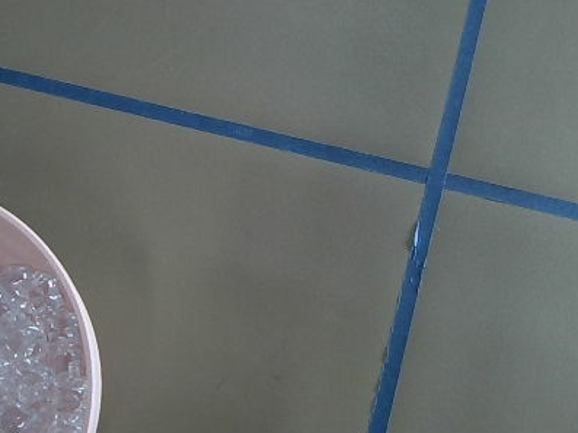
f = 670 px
Operator: If I'm looking through this camera, how far away is the surface at (102, 124)? A rough figure will do.
Robot: 43 cm.
Operator: Is the surface at (289, 365) nearer than 20 cm to the camera or not? Yes or no?
Robot: No.
Operator: The surface at (191, 12) to the surface at (102, 124), how far? A rough figure will do.
Robot: 9 cm.
Operator: What's the camera's distance to the surface at (191, 12)? A rough figure will do.
Robot: 44 cm.
Operator: Length of the straight line joining the surface at (289, 365) and the surface at (18, 213)? A rough figure will do.
Robot: 19 cm.
Operator: Can you measure the surface at (406, 324) to the surface at (297, 298)? A rough figure will do.
Robot: 7 cm.
